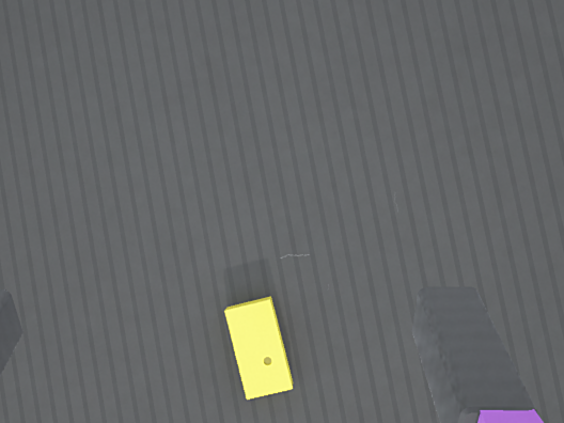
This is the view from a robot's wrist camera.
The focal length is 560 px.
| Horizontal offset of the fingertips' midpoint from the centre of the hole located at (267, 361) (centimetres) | 9 |
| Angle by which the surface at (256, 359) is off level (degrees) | 0 |
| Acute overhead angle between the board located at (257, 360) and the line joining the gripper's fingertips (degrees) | 76 |
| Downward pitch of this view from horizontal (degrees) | 88 |
